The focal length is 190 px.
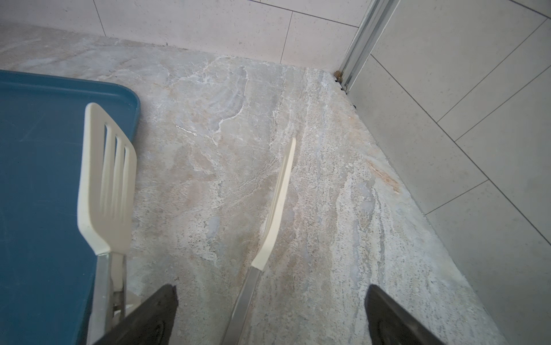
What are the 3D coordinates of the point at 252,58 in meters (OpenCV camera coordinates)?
(-0.026, -0.240, 0.389)

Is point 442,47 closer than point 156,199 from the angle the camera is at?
No

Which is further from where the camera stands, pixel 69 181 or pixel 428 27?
pixel 428 27

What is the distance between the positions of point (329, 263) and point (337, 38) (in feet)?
1.355

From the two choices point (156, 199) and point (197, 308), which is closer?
point (197, 308)

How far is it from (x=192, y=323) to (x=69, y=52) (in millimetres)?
356

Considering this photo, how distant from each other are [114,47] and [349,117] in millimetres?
376

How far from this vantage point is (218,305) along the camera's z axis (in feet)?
0.461

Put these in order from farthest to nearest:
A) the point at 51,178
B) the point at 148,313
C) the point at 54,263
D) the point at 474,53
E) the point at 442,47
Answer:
the point at 442,47
the point at 474,53
the point at 51,178
the point at 54,263
the point at 148,313

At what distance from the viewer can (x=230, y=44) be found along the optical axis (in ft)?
1.199

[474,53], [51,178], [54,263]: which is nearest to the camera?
[54,263]

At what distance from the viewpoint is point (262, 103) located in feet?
0.959

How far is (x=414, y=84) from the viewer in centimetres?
31.2

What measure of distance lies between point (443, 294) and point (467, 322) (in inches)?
0.99

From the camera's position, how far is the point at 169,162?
0.649 feet

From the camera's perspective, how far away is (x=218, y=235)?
0.168 meters

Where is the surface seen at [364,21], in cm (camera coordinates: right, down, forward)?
(18.9, -29.2, 36.8)

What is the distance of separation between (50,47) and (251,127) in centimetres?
28.2

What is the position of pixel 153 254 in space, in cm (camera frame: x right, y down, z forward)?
(-8.6, 4.9, 14.9)

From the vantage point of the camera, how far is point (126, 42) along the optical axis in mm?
300

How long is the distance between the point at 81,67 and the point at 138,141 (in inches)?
5.79

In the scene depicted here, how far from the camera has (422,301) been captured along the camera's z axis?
178 mm

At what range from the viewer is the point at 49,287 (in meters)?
0.120
